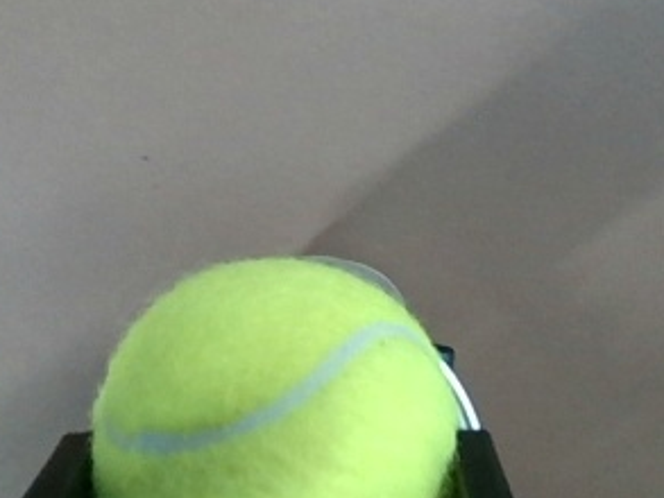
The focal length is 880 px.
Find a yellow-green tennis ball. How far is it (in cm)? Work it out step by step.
Location: (275, 415)
Endpoints: (94, 466), (449, 466)
Apparent size = 449 - 94 = 355 px
Physical size ~ 5.7 cm
Distance = focal length * physical size / apparent size = 880 * 5.7 / 355 = 14.1 cm
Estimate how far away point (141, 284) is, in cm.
38.5
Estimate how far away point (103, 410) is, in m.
0.143
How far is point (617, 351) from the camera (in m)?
0.390
